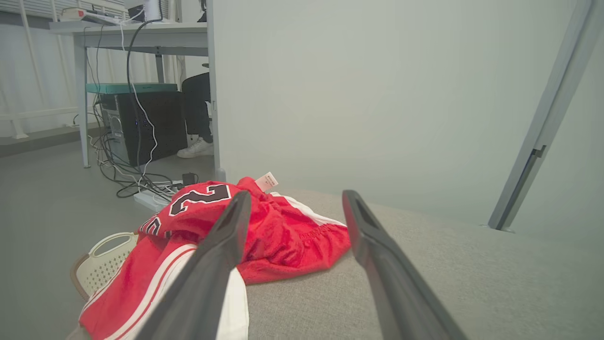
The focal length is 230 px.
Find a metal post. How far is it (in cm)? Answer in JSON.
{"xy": [533, 155], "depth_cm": 60.6}
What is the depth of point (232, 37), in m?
0.751
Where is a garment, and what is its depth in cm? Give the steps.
Location: (196, 84)
Edges: (195, 76), (198, 134)
Span in pixels = √((198 - 195)² + (134 - 76)²) = 58 px
Physical span ≈ 44.7 cm
Distance from the camera = focal length × physical span / span in pixels = 230 × 44.7 / 58 = 177.3 cm
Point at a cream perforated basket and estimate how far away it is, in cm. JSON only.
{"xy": [95, 267], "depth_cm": 58.9}
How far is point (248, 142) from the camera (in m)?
0.870
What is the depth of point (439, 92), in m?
0.621
